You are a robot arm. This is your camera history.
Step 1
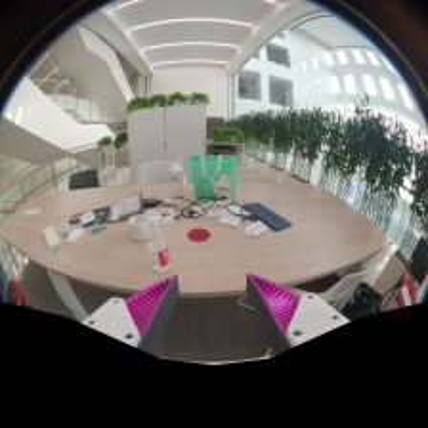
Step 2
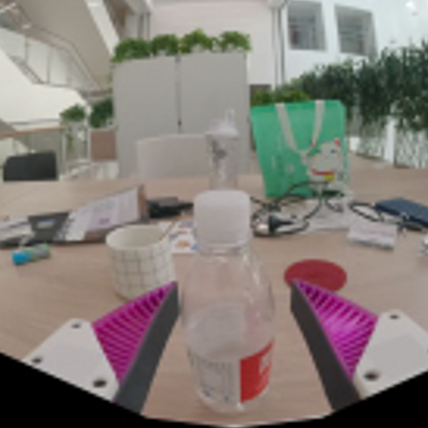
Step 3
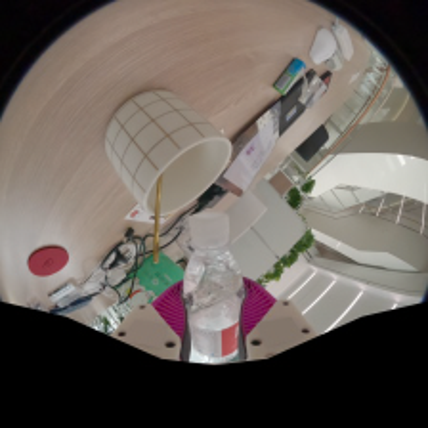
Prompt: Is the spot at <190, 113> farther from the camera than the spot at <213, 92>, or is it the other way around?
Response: spot at <213, 92>

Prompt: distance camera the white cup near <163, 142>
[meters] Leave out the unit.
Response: 0.095

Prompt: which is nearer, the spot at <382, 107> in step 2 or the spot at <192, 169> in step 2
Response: spot at <192, 169> in step 2

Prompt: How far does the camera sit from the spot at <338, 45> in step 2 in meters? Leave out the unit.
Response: 4.993

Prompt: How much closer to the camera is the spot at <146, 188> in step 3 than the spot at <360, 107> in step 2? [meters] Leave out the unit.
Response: 3.001

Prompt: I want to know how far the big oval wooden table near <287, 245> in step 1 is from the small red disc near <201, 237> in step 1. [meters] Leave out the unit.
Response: 0.336

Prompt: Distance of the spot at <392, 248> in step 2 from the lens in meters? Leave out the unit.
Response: 0.395

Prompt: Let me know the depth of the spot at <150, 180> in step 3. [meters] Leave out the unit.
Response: 0.099

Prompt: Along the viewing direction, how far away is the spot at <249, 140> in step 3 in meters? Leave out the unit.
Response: 0.309

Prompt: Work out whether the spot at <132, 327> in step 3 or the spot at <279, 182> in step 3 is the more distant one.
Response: spot at <279, 182> in step 3

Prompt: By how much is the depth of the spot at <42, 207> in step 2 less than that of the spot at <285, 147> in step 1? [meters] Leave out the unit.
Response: 2.397

